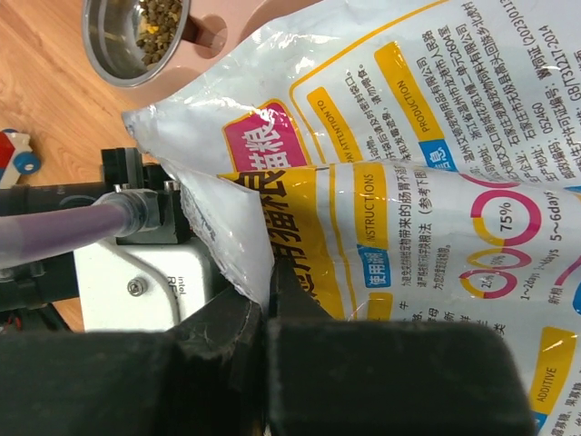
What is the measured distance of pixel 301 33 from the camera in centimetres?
15.0

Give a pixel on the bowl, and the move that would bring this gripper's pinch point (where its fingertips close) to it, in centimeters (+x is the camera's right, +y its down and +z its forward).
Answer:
(107, 41), offset (-17.7, -19.5, 23.7)

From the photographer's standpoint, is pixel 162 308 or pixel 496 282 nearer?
pixel 162 308

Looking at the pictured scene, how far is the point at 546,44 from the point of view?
0.129 meters

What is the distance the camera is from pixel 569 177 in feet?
0.437

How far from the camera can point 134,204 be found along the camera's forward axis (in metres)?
0.104

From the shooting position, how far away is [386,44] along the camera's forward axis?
0.459 feet

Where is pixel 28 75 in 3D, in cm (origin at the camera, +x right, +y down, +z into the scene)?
(-33.9, -18.4, 49.5)

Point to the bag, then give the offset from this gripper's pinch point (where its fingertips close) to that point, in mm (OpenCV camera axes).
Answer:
(451, 182), offset (58, -29, -25)

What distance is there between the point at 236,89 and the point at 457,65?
0.271ft

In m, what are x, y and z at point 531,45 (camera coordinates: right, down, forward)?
(0.081, -0.058, 0.130)

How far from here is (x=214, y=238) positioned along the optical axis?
0.114 m

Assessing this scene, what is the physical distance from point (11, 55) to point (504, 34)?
0.606 m

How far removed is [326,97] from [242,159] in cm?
3.9

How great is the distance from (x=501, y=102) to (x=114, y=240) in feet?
0.449

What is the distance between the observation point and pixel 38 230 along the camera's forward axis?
0.076 meters

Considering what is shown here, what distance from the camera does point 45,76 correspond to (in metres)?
0.480

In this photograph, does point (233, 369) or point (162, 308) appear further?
point (162, 308)

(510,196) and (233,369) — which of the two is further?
(510,196)
